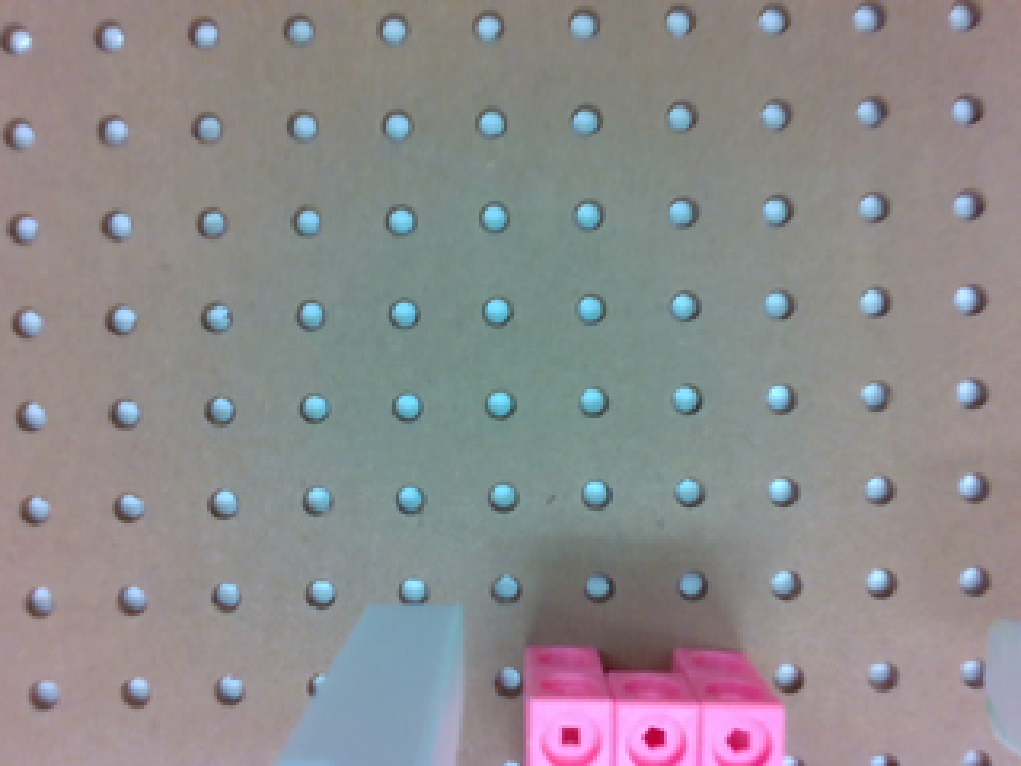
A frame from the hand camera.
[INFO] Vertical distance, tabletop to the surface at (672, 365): 0 cm
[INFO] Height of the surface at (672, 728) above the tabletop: 4 cm
